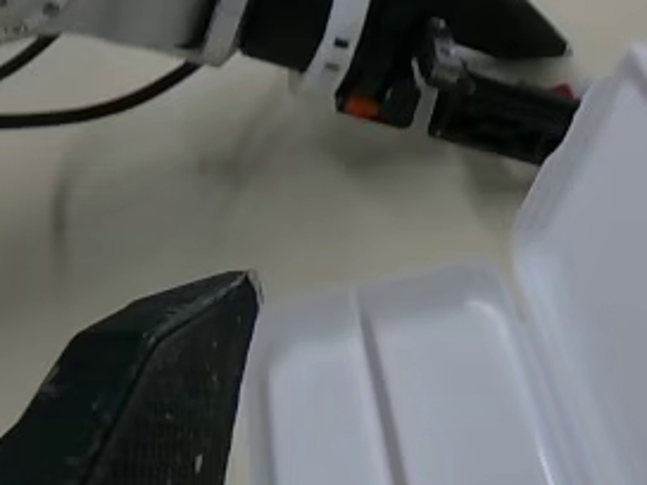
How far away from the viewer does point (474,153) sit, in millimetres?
366
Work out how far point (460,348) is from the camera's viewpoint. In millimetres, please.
299
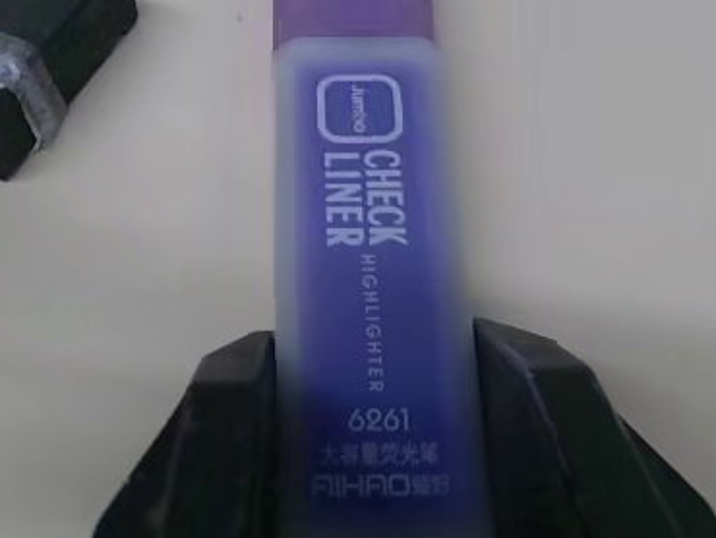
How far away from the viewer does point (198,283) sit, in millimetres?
120
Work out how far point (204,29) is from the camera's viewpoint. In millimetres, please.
143
